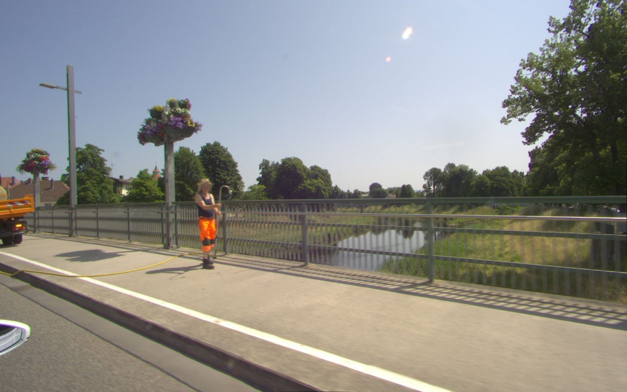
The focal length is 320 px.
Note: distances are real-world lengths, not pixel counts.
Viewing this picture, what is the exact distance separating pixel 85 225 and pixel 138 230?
4.40 metres

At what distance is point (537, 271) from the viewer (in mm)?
29947

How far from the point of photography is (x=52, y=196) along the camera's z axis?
7857cm

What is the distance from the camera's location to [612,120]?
24.4m

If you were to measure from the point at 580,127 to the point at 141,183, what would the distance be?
64379mm

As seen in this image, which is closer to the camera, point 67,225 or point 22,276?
point 22,276

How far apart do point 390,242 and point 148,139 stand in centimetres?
812

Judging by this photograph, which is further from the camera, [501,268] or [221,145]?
[221,145]

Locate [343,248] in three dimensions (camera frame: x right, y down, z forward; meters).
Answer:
(0.55, 0.83, 5.97)

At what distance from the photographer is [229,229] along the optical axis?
794 centimetres

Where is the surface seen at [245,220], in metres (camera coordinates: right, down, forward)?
(-1.60, 0.41, 7.50)

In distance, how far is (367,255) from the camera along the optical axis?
222 inches

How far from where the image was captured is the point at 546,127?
29.9 meters

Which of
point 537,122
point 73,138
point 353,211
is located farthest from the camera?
point 537,122

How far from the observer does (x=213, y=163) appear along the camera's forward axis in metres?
72.9

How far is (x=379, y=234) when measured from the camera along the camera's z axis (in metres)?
5.53

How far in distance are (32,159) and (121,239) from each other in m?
8.94

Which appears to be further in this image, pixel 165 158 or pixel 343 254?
pixel 165 158

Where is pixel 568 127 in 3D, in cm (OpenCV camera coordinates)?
(2323, -653, 2928)

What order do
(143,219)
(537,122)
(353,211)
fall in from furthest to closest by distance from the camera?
(537,122)
(143,219)
(353,211)

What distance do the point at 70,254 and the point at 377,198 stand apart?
8198 mm

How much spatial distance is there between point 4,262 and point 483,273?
106 feet

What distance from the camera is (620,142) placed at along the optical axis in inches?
1165
